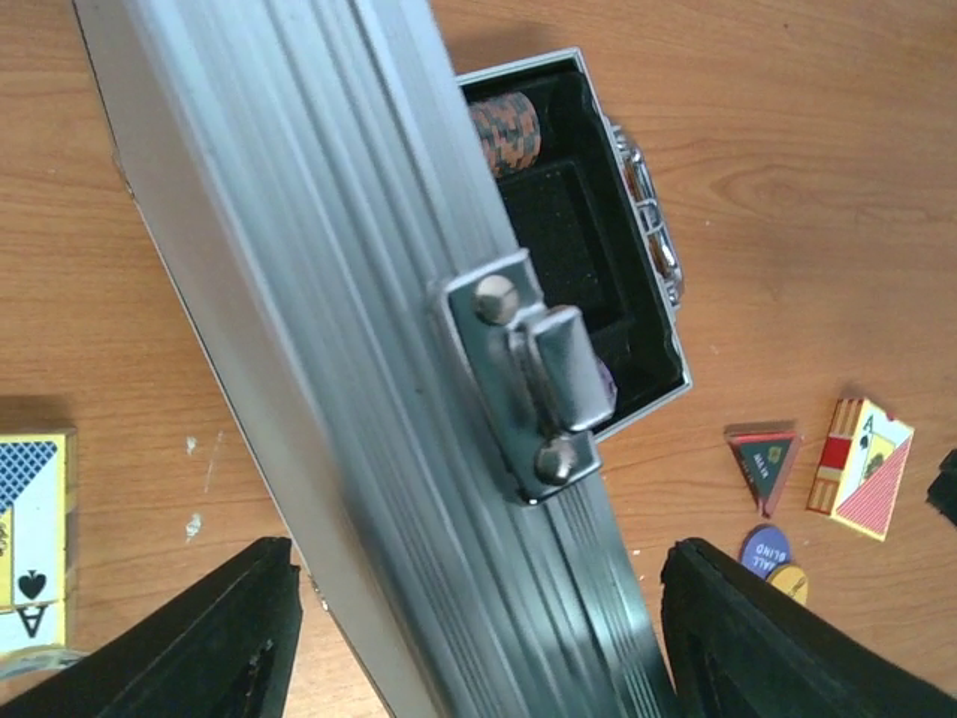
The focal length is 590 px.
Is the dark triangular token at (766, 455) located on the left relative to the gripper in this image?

nope

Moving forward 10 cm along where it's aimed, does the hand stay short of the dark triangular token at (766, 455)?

yep

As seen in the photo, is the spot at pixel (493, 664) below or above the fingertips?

below

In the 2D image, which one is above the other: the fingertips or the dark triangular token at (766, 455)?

the dark triangular token at (766, 455)

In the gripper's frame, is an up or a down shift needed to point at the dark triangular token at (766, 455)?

down

